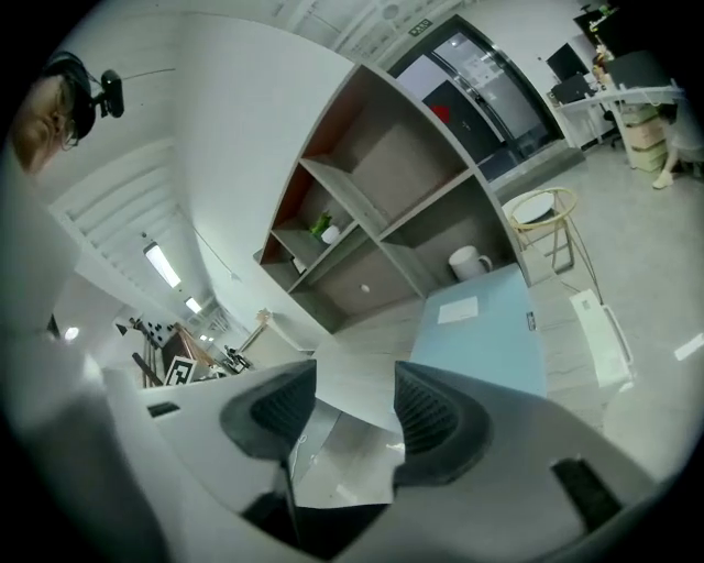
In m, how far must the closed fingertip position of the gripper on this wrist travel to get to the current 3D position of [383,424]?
0.338

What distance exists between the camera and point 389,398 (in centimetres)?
35.3

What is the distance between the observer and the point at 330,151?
15.90 inches

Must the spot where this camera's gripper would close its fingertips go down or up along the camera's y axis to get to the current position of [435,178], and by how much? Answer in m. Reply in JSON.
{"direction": "up", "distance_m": 0.313}

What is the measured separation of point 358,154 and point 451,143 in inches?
10.66

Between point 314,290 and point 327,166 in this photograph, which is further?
point 314,290

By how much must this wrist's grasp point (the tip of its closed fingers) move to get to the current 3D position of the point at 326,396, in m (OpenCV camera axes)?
(-0.096, 0.357, 0.420)

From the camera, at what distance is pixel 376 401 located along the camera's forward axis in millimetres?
370

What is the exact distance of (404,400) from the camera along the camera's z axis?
82 mm

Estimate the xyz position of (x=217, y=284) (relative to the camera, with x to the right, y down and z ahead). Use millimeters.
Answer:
(-2437, 30, 2461)

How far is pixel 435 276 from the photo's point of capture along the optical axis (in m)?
0.531

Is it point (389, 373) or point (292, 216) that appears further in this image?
point (292, 216)

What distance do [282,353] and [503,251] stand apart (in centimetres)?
154.8

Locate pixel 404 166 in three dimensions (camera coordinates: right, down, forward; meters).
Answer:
(0.127, -0.298, 0.368)

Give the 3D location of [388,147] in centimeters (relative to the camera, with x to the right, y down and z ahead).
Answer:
(8.6, -34.3, 35.1)

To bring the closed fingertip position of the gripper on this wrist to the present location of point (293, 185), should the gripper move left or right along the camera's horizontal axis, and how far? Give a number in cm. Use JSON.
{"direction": "left", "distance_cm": 17.2}

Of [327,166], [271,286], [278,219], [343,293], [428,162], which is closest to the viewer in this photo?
[428,162]

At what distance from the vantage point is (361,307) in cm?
84.8

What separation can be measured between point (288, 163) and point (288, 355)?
1.387m

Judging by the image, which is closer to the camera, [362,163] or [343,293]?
[362,163]

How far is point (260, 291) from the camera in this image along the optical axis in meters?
1.506

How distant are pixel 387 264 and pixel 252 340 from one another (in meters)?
1.225

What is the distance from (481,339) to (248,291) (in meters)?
2.062

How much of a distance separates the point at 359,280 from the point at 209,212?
1386mm

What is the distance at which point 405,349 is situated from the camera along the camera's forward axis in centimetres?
45.1

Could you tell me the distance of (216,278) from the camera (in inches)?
89.56

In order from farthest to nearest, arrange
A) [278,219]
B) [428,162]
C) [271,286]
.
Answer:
[271,286]
[278,219]
[428,162]
